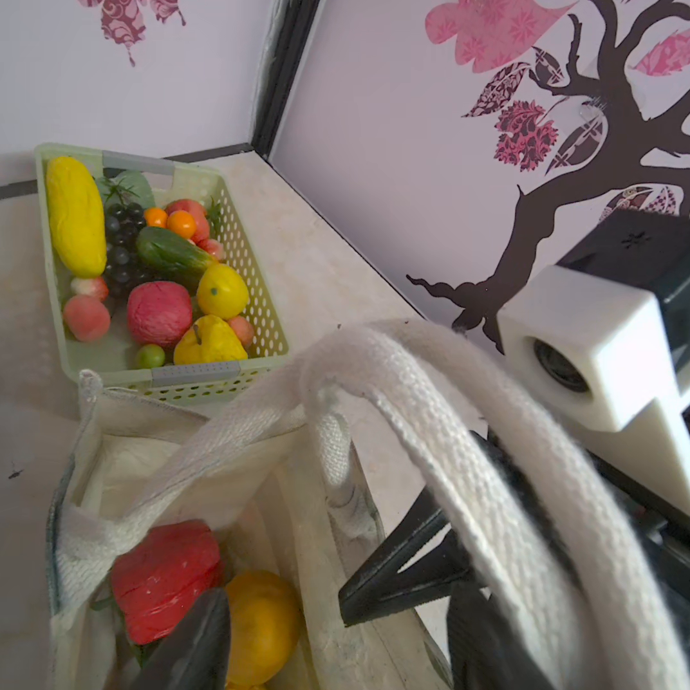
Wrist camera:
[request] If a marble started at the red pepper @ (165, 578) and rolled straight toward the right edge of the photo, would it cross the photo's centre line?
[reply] yes
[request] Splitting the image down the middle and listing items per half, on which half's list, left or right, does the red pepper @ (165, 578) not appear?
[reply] right
